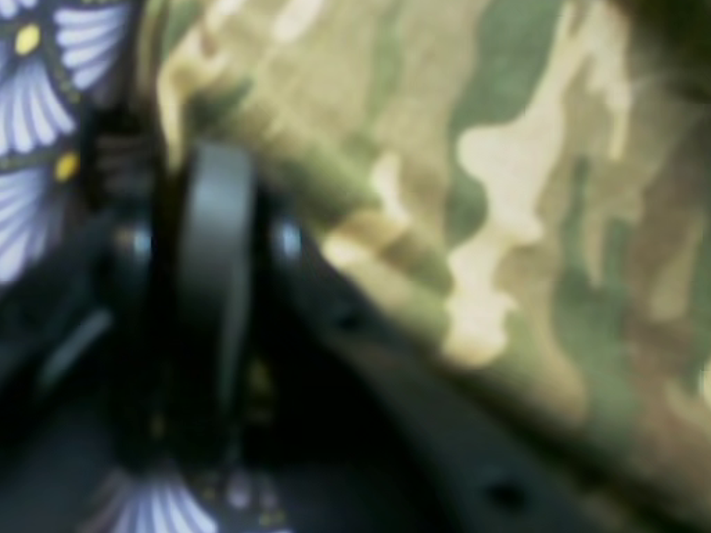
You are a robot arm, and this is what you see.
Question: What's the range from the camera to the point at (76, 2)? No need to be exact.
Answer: around 14 cm

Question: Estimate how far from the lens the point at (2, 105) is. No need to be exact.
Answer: around 14 cm

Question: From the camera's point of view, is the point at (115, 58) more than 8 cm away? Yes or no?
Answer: yes

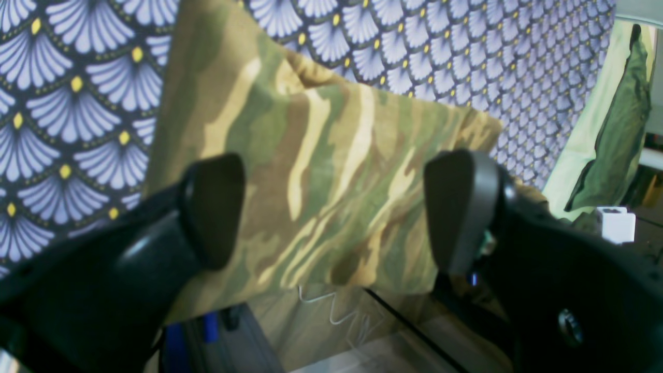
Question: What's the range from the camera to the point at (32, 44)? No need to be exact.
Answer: around 11 cm

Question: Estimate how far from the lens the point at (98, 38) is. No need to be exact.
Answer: around 12 cm

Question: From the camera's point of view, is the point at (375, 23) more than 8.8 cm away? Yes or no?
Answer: yes

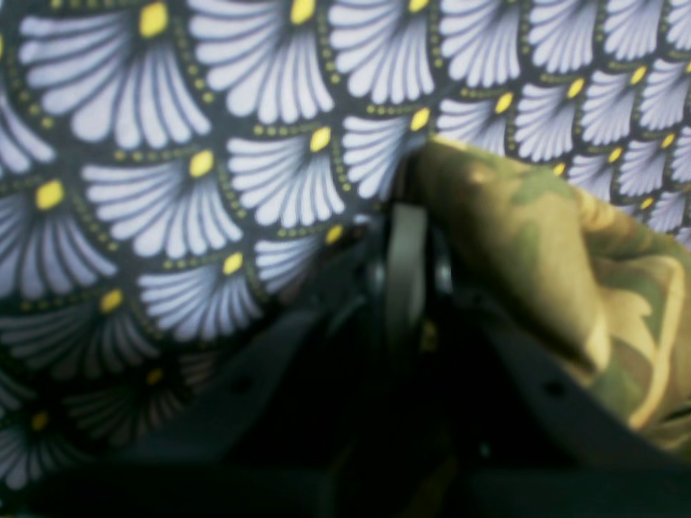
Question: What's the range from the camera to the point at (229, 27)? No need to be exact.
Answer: around 8 cm

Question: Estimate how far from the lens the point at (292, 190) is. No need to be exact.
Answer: around 10 cm

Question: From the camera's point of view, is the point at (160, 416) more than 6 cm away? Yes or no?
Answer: yes

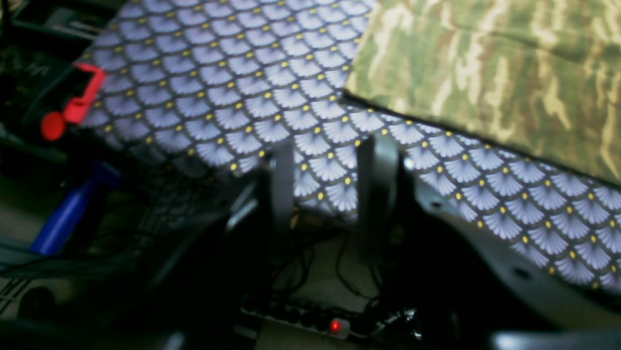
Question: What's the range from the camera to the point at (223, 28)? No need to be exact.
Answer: around 32 cm

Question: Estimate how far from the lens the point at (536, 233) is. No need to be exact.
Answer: around 24 cm

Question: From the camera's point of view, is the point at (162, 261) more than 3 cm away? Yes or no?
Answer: yes

